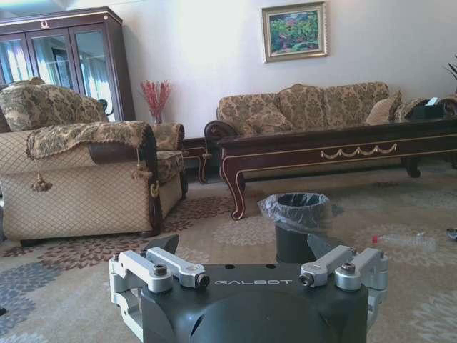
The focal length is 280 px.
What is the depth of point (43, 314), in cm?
98.8
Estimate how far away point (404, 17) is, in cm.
345.8
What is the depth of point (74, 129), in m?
1.428
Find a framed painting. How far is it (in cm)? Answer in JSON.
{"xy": [294, 31], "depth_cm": 352.2}
